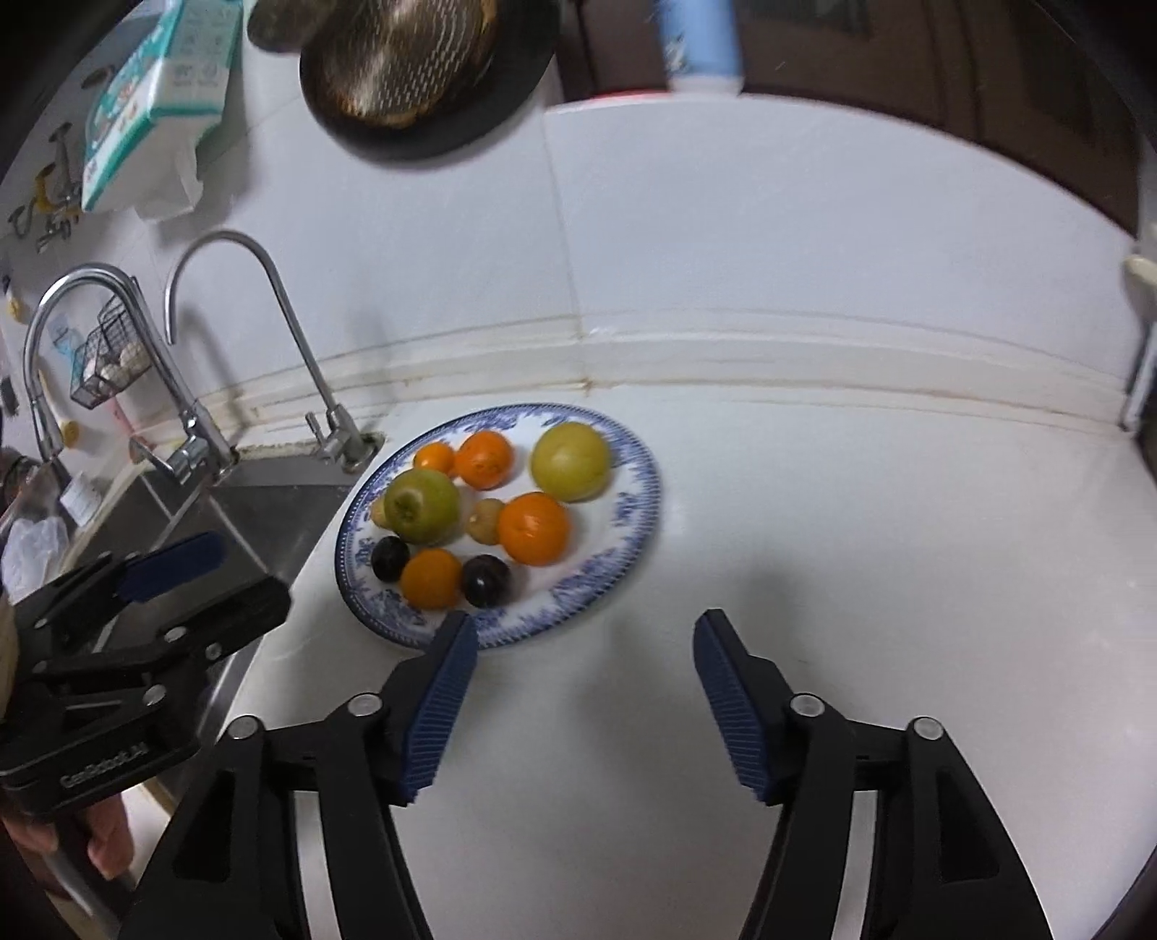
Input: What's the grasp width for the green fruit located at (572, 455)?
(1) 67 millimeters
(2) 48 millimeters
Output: 2
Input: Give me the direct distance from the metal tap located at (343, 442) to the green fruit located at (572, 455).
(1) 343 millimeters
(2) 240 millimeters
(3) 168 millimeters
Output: 2
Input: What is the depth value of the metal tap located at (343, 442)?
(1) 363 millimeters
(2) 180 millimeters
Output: 1
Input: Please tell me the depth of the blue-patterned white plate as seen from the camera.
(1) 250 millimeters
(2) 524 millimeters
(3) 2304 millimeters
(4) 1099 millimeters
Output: 1
